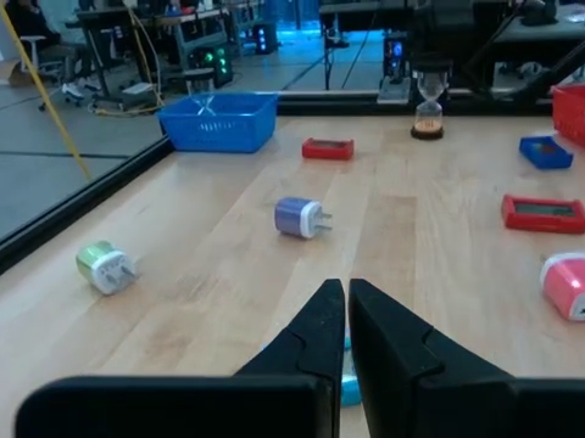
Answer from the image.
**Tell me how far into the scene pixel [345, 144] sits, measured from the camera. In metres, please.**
The camera is 0.510 metres from pixel [345, 144].

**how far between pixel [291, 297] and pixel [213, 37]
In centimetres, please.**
Best guess: 478.3 centimetres.

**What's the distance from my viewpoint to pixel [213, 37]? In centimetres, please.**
The depth is 448.9 centimetres.

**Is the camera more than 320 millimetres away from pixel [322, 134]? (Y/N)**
Y

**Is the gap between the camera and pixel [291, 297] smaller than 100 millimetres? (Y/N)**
N

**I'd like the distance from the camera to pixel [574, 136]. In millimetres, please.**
Roughly 483 millimetres.

